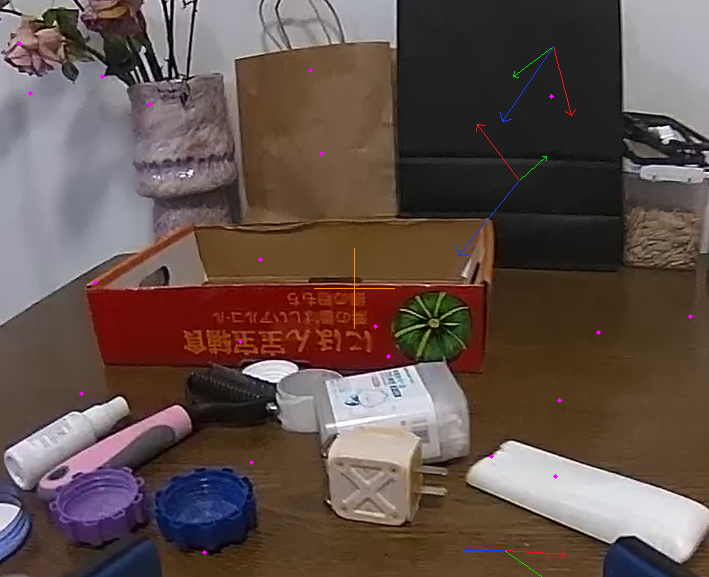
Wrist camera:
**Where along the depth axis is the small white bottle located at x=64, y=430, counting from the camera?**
397mm.

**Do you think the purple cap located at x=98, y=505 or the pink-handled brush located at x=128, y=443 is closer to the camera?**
The purple cap.

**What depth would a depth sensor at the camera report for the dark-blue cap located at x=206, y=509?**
331mm.

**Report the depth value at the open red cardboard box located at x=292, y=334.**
514mm.

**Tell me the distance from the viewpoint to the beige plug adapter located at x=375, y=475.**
327mm.

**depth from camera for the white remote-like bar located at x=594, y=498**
312mm.

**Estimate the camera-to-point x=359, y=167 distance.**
812mm.

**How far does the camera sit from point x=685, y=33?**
748mm.

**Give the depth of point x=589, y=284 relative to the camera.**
691mm.

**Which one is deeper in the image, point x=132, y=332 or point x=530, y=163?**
Point x=530, y=163.

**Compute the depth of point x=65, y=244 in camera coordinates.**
1014mm.

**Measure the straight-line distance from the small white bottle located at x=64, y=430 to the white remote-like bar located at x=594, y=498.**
318mm.

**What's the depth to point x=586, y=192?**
725mm.

